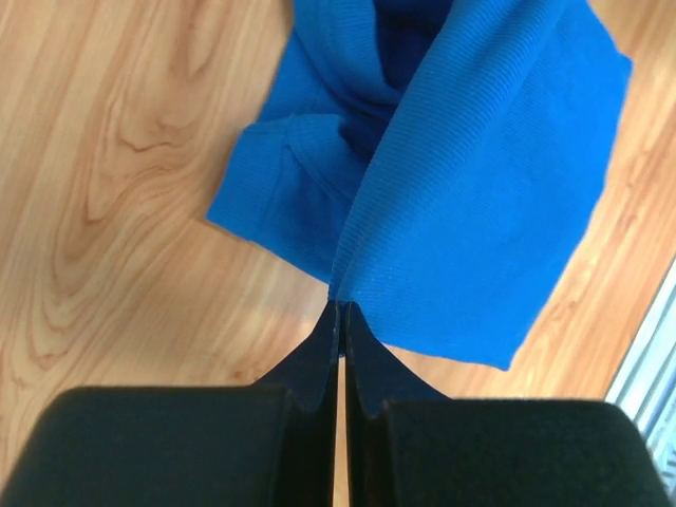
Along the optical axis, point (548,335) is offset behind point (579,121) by 6.8 centimetres.
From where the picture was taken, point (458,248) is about 20.0 centimetres away.
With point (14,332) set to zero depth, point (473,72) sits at -5.2 centimetres.
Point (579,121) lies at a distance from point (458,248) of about 10.5 centimetres.
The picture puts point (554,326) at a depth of 29.2 centimetres.
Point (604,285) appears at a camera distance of 29.9 centimetres.
